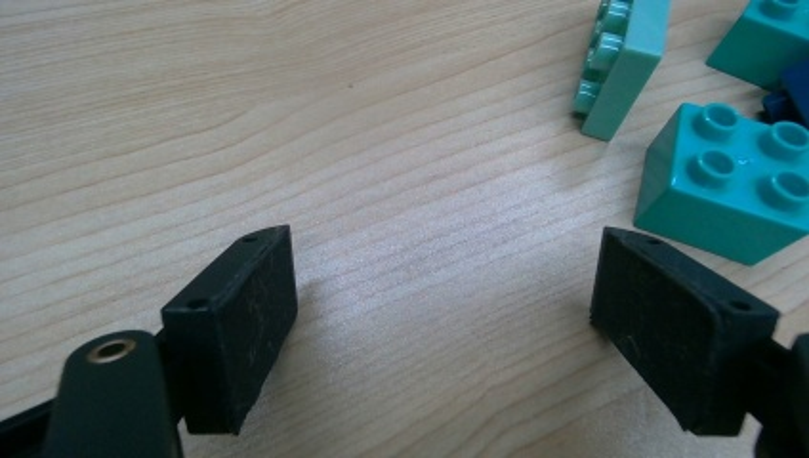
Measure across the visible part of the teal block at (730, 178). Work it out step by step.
Physical size ≈ 3.6 cm
Edges: (712, 250), (746, 119)
Size in the image = √((746 - 712)² + (250 - 119)²) = 135 px
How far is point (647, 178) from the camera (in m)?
0.12
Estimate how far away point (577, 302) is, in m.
0.10
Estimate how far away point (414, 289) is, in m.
0.11
